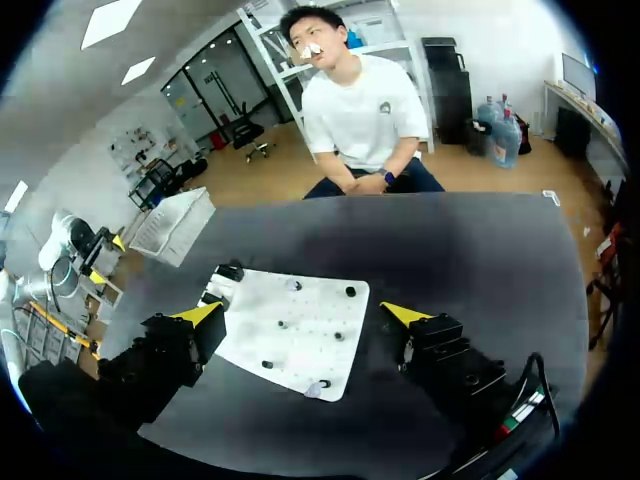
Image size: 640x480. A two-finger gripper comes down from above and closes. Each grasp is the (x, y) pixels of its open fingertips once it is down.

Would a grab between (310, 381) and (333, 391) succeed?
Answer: Yes

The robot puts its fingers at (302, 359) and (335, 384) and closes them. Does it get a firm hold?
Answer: No

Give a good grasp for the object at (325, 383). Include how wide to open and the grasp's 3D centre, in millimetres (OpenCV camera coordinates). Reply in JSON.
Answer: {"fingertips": [[306, 381], [335, 394]], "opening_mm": 38, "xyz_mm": [14, 173, 189]}

